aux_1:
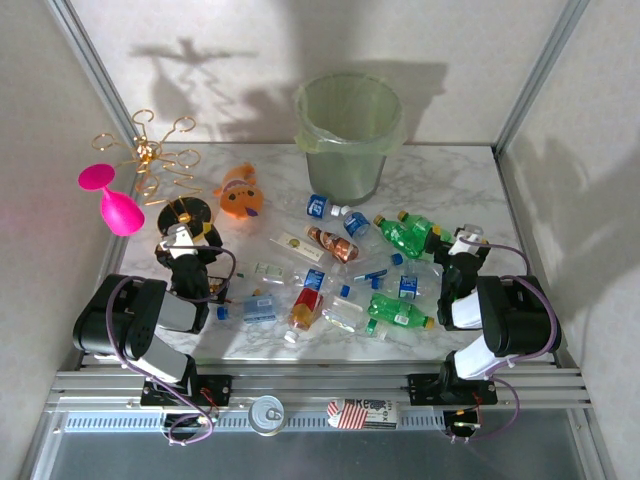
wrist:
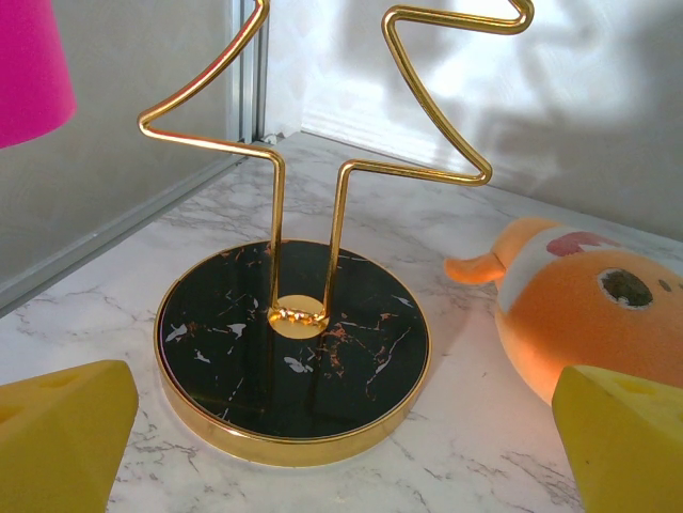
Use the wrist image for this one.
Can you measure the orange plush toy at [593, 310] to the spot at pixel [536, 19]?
~32.6 centimeters
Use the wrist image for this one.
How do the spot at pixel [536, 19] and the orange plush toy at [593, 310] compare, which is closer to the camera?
The orange plush toy at [593, 310]
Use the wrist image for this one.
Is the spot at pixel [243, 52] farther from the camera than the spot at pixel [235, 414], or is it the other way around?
The spot at pixel [243, 52]
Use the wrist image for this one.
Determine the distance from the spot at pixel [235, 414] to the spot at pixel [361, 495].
~6.7 centimeters
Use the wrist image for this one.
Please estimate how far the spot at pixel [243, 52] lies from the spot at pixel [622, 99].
~40.5 centimeters
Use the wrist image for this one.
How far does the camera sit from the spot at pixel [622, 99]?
~39.4 centimeters
